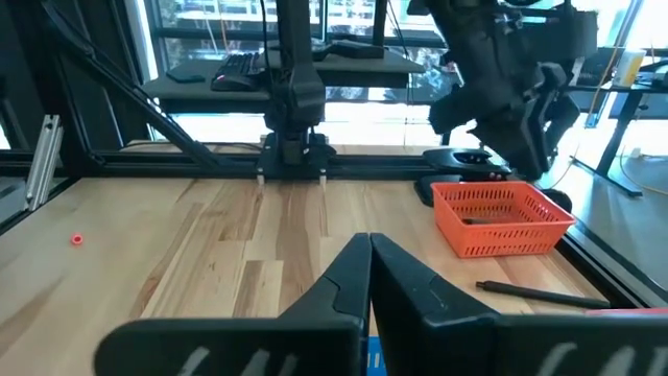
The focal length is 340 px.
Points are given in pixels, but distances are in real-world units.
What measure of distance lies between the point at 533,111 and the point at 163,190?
0.533 metres

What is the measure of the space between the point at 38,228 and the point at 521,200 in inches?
26.37

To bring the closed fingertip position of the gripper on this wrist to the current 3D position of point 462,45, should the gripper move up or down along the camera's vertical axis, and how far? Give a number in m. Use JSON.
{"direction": "up", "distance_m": 0.166}

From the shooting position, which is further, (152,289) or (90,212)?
(90,212)

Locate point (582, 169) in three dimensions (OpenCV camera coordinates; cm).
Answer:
(214.4, -16.6, 295.2)

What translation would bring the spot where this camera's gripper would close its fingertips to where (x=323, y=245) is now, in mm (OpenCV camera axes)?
(-32, 56, 328)

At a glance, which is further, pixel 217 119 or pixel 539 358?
pixel 217 119

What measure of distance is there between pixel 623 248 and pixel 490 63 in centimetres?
224.3

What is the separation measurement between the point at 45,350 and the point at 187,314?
0.371ft

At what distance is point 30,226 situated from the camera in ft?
1.444

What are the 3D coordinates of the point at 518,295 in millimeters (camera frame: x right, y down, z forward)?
(198, 118, 372)

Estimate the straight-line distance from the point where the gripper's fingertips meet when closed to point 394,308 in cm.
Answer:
3.5

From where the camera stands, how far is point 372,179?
0.615 m

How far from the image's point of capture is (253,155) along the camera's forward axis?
2.064ft

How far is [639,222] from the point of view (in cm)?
220.6

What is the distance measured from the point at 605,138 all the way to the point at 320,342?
3893 millimetres

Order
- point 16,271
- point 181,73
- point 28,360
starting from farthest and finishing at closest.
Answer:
point 181,73, point 16,271, point 28,360

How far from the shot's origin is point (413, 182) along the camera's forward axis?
0.615 m

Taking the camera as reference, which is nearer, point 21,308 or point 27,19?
point 21,308

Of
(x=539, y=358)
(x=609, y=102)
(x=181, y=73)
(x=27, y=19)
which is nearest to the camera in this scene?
(x=539, y=358)

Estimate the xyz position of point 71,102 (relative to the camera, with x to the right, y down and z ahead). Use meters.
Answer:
(-0.413, -0.132, 0.514)

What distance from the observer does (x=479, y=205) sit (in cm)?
50.4

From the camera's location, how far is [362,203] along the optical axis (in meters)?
0.538

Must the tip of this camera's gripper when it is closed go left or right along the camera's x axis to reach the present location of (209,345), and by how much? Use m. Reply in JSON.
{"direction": "left", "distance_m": 0.024}

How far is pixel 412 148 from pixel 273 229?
37.8cm

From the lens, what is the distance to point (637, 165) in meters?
3.065

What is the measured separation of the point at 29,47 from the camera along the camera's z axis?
18.29 inches
